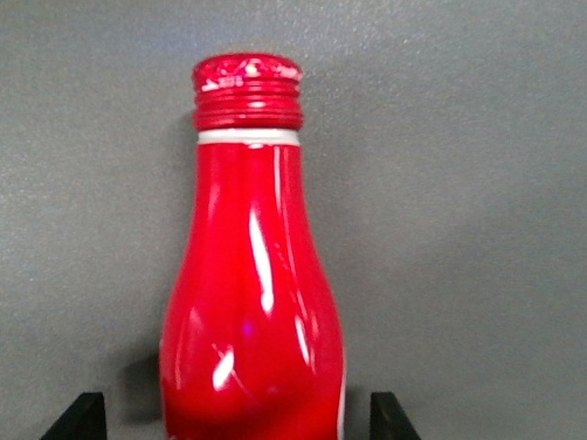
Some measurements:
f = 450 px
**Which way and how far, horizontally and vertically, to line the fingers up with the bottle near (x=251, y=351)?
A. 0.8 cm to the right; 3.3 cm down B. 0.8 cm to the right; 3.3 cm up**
B. 0.8 cm to the right; 3.3 cm up

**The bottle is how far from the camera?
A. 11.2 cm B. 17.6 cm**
A. 11.2 cm

